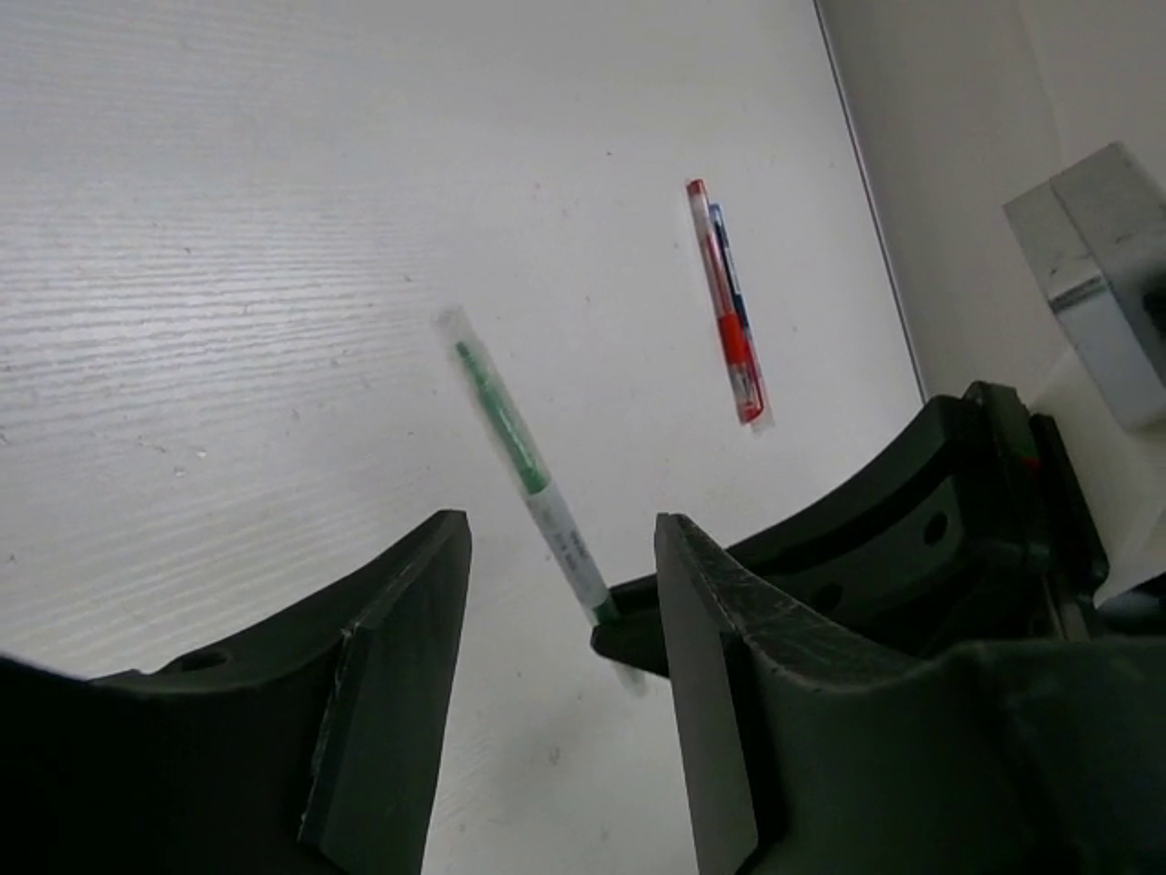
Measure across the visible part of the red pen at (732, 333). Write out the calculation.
Physical size ~ 15.0 cm
Edge pixels: (696, 179), (753, 420)
Apparent size = sqrt((753 - 696)**2 + (420 - 179)**2) = 248 px
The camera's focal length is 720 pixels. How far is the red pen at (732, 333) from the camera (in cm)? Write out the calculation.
Depth = focal length * physical size / apparent size = 720 * 15.0 / 248 = 43.5 cm
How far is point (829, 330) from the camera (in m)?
0.523
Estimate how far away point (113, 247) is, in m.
0.219
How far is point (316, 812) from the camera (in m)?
0.067
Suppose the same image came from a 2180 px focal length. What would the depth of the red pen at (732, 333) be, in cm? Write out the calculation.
Depth = focal length * physical size / apparent size = 2180 * 15.0 / 248 = 131.9 cm
